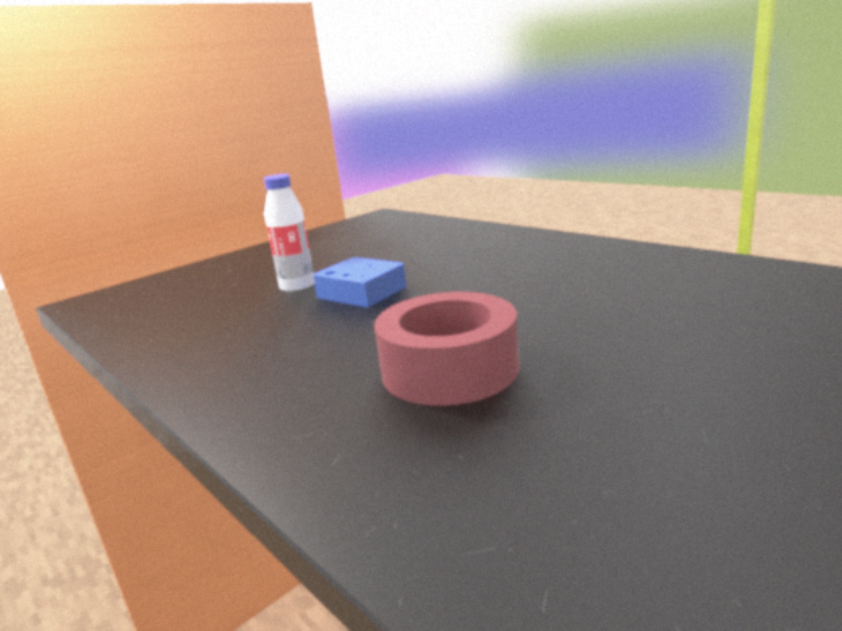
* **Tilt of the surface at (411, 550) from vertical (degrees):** 90 degrees
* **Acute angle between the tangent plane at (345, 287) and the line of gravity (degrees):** 1 degree
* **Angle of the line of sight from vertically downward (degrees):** 68 degrees
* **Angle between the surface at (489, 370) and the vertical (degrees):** 0 degrees
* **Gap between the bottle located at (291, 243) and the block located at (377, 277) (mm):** 42 millimeters
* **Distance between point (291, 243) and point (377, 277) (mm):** 131 millimeters
